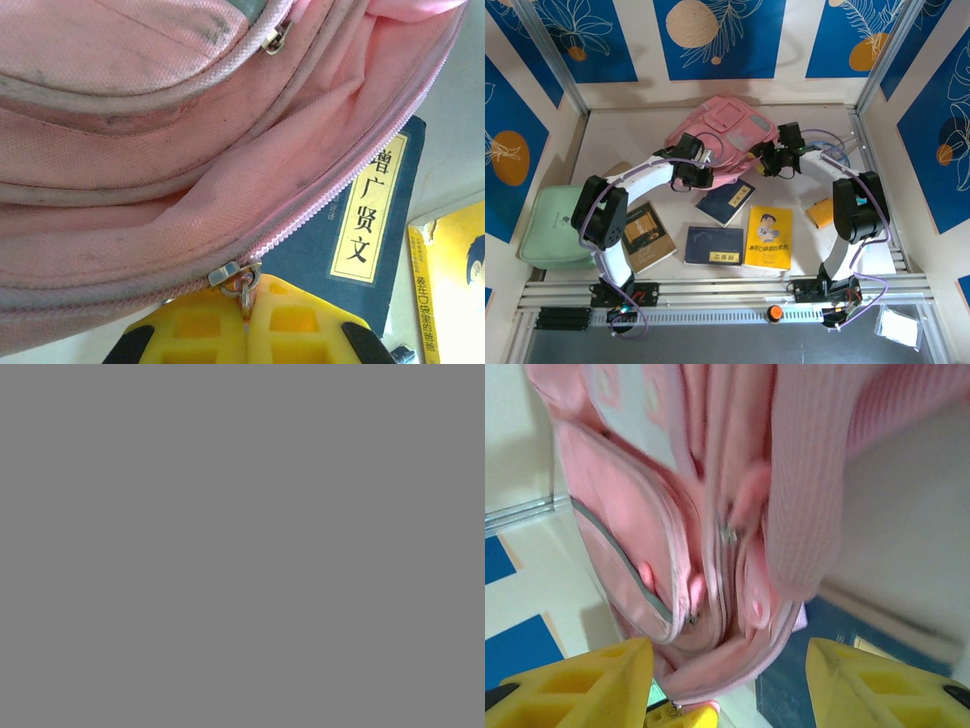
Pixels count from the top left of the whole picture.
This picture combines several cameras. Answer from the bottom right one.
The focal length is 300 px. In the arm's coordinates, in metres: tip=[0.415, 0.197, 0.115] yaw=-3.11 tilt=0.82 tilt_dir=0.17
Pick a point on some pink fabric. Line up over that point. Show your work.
Pink fabric: pixel (712, 531)
Spot straight below the gripper: (804, 594)
Offset right in the picture ≈ -0.051 m
Offset up in the picture ≈ 0.010 m
Picture right, in the arm's axes = (cos(yaw), sin(yaw)) = (cos(-3.11), sin(-3.11)) = (-1.000, -0.032)
Picture up, in the arm's axes = (-sin(yaw), cos(yaw)) = (0.032, -1.000)
Move = offset right × picture right + offset up × picture up = -0.051 × (-1.000, -0.032) + 0.010 × (0.032, -1.000) = (0.051, -0.008) m
New position = tip + move = (0.415, 0.197) + (0.051, -0.008) = (0.466, 0.189) m
Distance to move = √(0.051² + (-0.008)²) = 0.052 m
Already lined up (within 0.02 m)? 0.052 ≥ 0.02, so no
